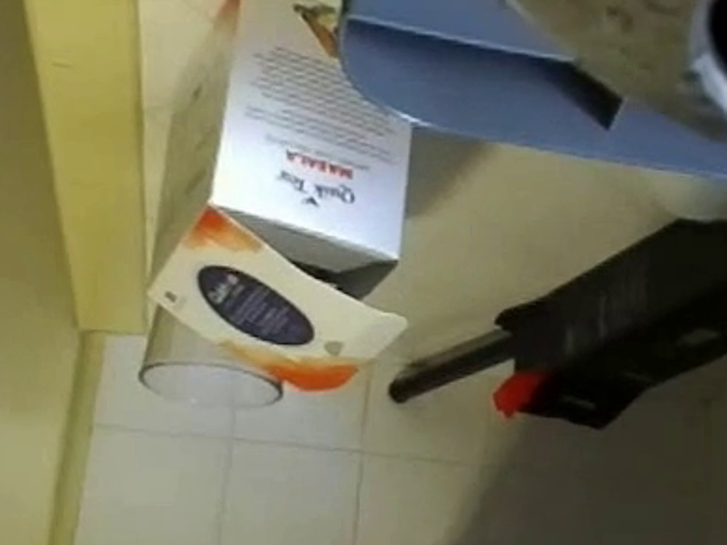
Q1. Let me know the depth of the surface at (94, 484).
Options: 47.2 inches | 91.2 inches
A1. 47.2 inches

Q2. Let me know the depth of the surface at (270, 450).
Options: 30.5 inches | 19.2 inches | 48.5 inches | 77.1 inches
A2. 48.5 inches

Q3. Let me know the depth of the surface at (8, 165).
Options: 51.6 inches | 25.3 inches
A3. 51.6 inches

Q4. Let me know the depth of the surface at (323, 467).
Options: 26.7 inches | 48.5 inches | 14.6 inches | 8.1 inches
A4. 48.5 inches

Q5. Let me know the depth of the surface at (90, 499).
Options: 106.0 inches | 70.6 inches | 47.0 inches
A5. 47.0 inches

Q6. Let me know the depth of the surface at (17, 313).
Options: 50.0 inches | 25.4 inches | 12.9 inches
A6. 50.0 inches

